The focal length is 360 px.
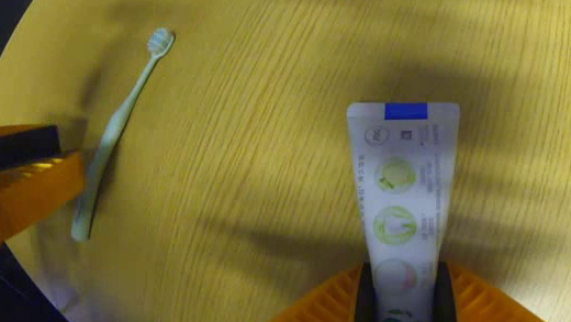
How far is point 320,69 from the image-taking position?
0.597 ft

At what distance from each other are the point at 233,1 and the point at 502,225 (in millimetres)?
226

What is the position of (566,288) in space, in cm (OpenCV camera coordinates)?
(11.6, 7.3, 11.1)

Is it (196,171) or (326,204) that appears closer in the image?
(326,204)

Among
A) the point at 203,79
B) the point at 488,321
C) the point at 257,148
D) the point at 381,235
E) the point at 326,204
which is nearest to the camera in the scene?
the point at 488,321

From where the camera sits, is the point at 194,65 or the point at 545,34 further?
the point at 194,65

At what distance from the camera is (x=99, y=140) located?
24.5cm

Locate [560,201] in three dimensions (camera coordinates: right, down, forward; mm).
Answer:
(117, 26, 120)

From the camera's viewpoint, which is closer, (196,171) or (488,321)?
(488,321)

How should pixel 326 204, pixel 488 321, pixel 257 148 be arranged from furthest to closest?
1. pixel 257 148
2. pixel 326 204
3. pixel 488 321

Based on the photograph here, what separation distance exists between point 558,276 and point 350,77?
0.151m

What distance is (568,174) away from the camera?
12.0 cm

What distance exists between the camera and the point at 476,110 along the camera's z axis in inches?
5.65

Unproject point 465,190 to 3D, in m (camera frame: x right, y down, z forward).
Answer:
(0.077, 0.017, 0.140)

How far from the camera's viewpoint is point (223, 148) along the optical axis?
19.6 centimetres

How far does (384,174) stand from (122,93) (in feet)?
0.711

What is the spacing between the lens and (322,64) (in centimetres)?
18.2

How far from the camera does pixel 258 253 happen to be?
0.176 metres

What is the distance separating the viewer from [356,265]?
0.142 meters

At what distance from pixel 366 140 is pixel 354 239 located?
0.215 feet

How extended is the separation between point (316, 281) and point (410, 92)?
11.4 centimetres

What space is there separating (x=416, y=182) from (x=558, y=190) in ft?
0.250

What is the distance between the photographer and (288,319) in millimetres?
108
